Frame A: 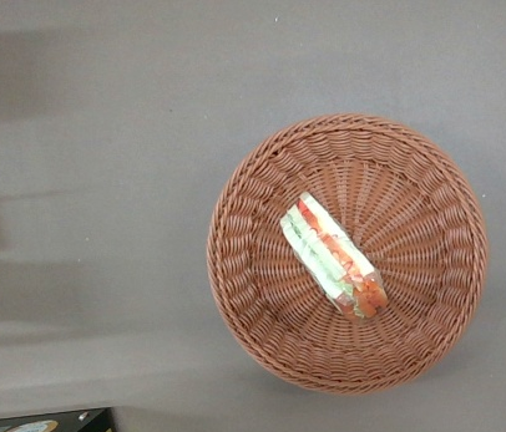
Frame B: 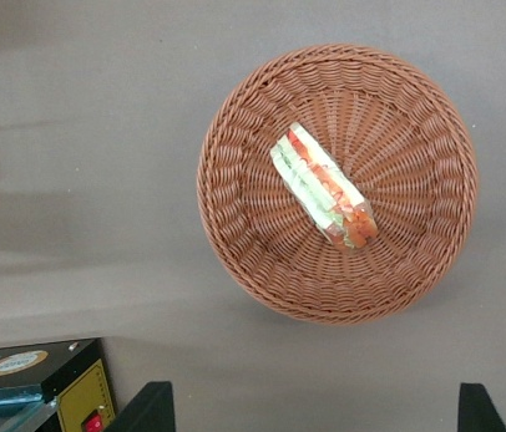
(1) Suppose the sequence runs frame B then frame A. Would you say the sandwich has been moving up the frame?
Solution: no
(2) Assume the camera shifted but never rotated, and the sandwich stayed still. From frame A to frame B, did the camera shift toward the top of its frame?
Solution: no
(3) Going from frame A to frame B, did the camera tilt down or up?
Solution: down
